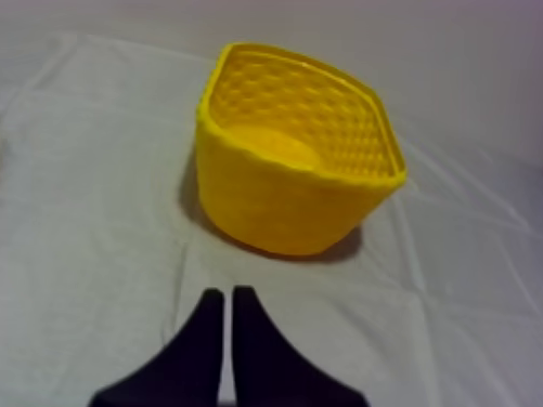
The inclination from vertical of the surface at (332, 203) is 6 degrees.
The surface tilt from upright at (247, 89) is 9 degrees.
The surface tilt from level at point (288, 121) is 79 degrees.
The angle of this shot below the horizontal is 40 degrees.
